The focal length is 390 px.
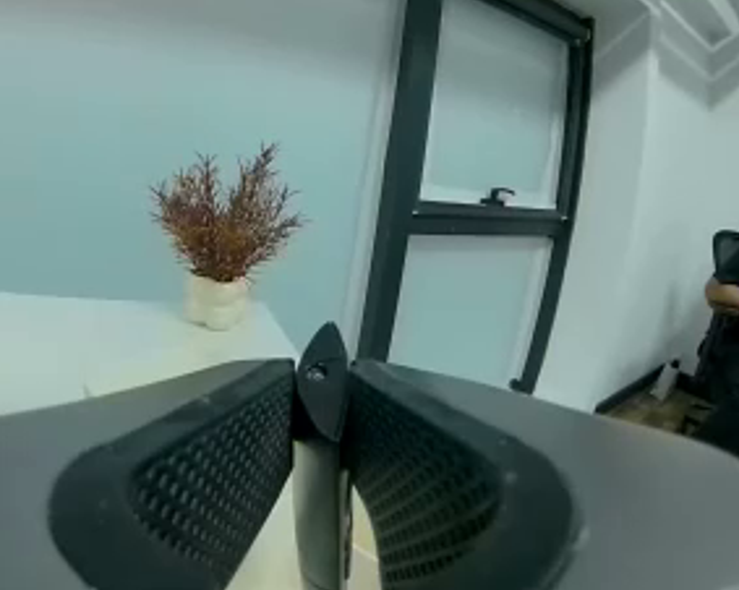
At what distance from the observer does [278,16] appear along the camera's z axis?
2.735ft

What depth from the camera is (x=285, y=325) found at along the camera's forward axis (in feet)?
3.884

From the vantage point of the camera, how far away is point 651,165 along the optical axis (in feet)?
4.448

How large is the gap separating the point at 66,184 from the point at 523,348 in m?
1.834

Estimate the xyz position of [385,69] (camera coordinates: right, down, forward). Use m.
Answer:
(0.058, -0.658, 1.033)

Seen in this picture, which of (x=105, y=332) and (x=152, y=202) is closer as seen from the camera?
(x=105, y=332)

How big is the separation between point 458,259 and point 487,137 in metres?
0.451

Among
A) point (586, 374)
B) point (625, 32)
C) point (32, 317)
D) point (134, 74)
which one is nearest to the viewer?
point (32, 317)

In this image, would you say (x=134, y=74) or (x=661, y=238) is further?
(x=661, y=238)

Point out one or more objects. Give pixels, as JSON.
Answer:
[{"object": "dark remote control", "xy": [322, 539]}]

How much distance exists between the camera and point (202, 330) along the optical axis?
22.96 inches

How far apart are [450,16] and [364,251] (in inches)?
32.40

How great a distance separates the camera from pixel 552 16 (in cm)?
119.4

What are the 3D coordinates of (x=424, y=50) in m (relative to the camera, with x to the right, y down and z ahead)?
(0.174, -0.684, 0.978)

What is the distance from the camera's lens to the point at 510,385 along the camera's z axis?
1865 millimetres

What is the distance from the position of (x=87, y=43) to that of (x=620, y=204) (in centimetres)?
183.4

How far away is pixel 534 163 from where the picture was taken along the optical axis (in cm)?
147.0

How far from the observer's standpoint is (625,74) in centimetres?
126.7
